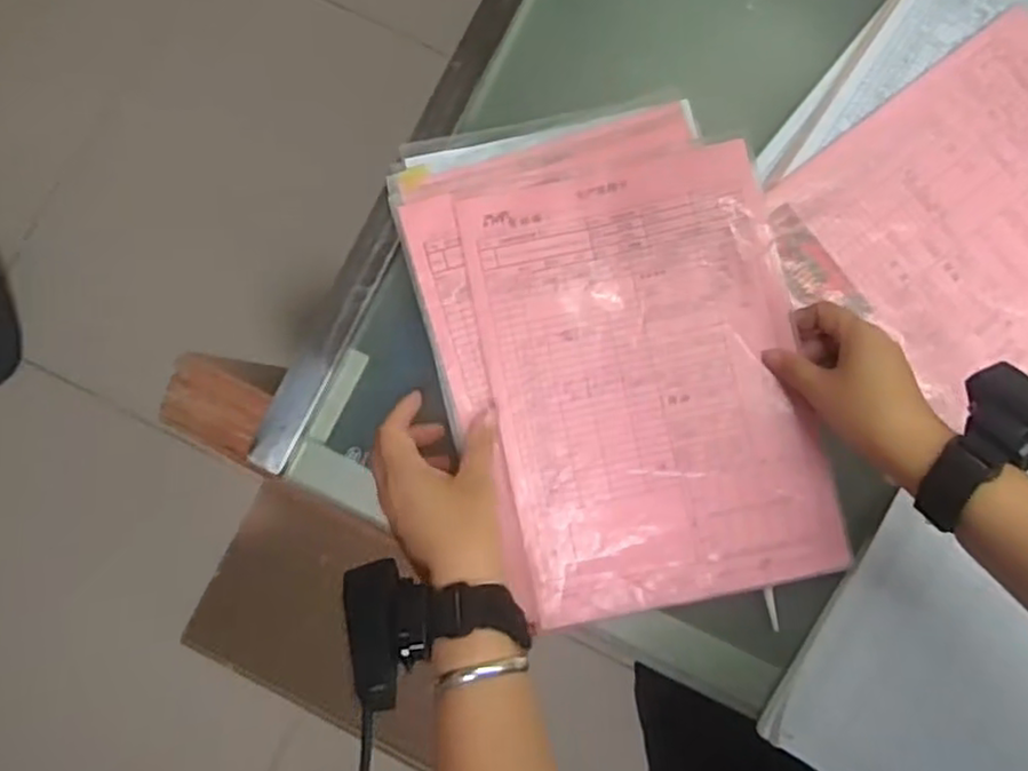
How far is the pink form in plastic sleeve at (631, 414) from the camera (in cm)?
51.8
